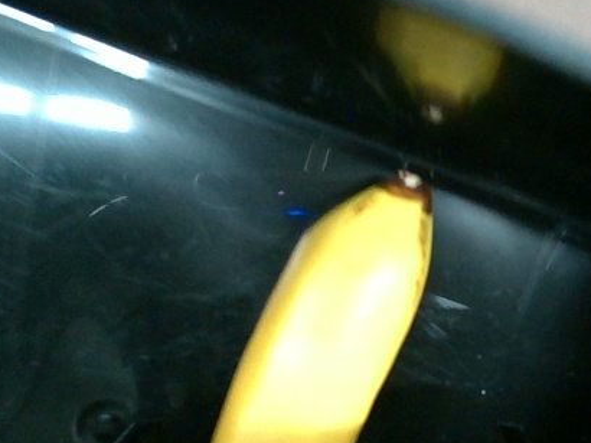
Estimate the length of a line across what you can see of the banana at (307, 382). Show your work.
Actual size ≈ 3.5 cm
Endpoints: (241, 357), (373, 407)
Size in pixels = √((373 − 241)² + (407 − 357)²) = 141 px
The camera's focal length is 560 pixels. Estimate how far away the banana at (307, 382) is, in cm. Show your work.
Depth = focal length × actual size / size in pixels = 560 × 3.5 / 141 = 13.9 cm
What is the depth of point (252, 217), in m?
0.166
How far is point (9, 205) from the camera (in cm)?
16.1
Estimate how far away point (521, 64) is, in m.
0.080
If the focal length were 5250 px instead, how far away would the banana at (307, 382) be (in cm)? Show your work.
Depth = focal length × actual size / size in pixels = 5250 × 3.5 / 141 = 130.3 cm
